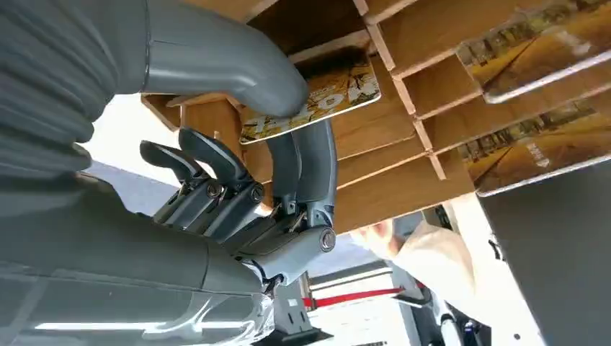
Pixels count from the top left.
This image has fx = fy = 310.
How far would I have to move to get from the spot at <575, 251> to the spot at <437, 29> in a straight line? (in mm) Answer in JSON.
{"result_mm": 139}
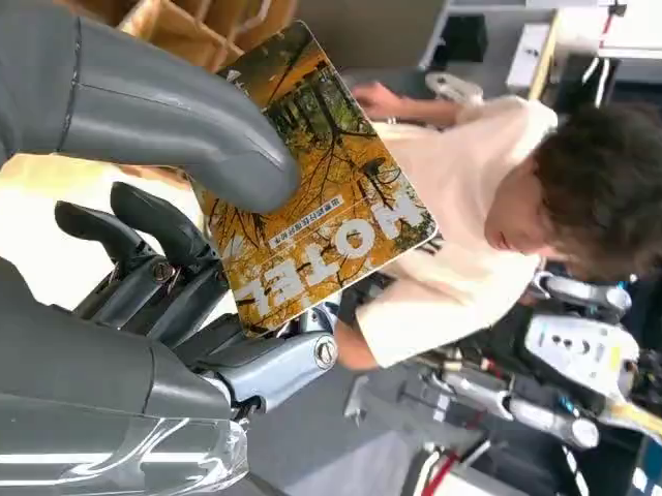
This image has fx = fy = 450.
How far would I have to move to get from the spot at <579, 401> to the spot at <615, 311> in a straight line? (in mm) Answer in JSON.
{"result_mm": 412}
